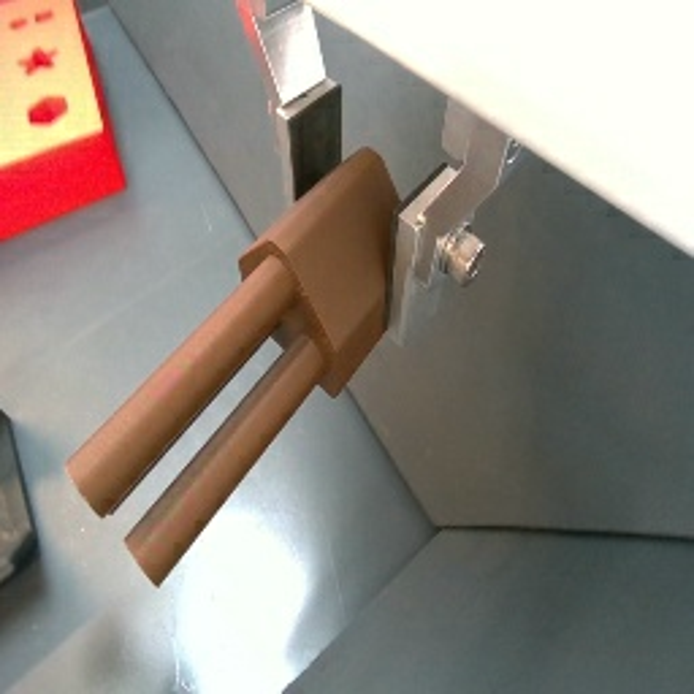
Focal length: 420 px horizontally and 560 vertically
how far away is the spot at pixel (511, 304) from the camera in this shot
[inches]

8.9 in

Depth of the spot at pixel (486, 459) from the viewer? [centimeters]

23.6 cm

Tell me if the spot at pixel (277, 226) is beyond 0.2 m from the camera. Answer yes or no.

No

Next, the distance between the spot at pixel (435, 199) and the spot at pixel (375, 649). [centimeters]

17.7 cm

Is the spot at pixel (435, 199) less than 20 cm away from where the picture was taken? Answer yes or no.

Yes

